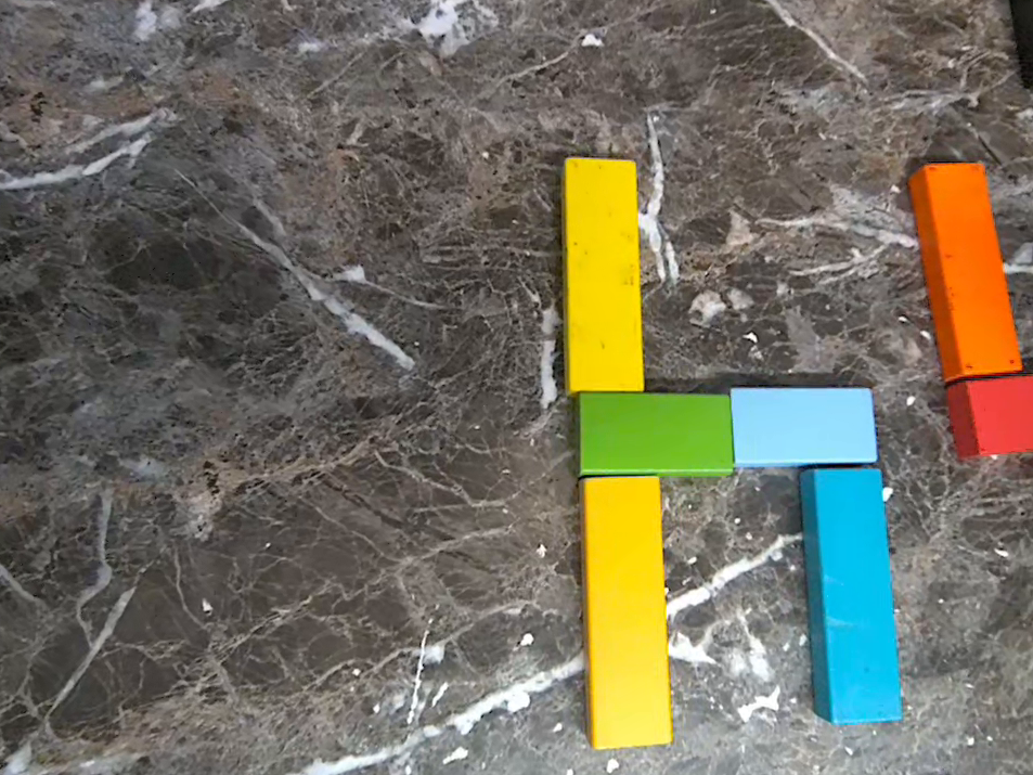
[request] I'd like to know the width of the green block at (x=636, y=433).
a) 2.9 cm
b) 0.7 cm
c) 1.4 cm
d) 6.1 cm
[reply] a
